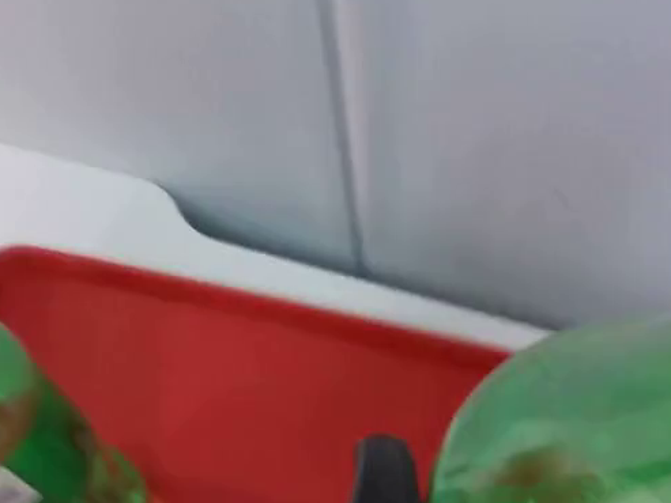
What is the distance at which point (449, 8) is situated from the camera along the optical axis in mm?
317

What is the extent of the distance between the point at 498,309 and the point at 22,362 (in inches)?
11.82

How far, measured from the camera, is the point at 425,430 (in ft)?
1.405

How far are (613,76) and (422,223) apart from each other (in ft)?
0.517

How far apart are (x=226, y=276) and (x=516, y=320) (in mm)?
176

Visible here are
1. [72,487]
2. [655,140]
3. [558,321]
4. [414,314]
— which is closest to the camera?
[72,487]

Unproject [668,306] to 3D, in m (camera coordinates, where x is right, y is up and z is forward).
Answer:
(0.174, -0.029, 0.446)

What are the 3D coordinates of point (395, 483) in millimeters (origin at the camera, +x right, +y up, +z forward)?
(7, -27, 96)

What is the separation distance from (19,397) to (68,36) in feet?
0.705

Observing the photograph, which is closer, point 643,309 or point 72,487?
point 72,487

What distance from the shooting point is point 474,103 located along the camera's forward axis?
1.180ft

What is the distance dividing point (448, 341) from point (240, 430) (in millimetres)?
120

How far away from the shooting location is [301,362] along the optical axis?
17.85 inches

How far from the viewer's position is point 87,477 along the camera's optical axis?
33.2cm

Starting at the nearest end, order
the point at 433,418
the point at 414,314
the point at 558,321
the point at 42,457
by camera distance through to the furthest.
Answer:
1. the point at 42,457
2. the point at 433,418
3. the point at 414,314
4. the point at 558,321

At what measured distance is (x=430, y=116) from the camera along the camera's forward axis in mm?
377

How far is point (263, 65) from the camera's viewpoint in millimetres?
387

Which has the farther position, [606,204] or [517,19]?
[606,204]

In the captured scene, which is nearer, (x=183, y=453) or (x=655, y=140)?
(x=655, y=140)

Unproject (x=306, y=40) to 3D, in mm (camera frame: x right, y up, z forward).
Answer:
(-12, 91, 360)

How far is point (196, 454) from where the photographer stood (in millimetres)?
431

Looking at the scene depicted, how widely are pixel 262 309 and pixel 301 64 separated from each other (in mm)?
149

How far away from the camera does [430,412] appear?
0.433 meters
